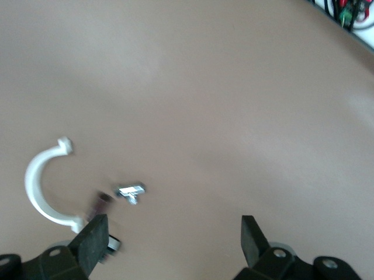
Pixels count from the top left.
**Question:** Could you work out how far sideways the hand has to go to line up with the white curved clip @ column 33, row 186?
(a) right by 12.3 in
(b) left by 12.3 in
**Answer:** b

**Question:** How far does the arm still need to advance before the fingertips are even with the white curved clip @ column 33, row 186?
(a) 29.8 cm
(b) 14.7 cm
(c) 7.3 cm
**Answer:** a

